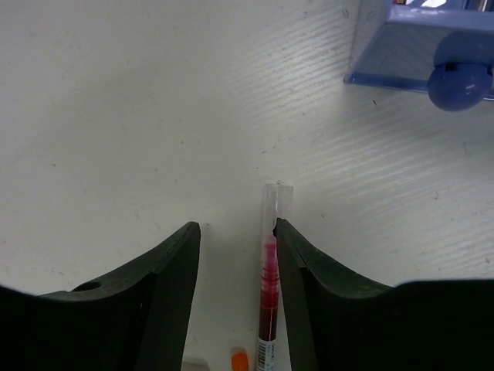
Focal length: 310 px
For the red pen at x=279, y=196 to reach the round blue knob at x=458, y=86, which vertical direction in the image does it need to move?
Up.

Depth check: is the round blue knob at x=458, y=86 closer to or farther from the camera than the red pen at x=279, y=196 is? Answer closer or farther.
Closer.

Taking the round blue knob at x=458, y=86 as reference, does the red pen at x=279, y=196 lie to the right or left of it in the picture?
Left.

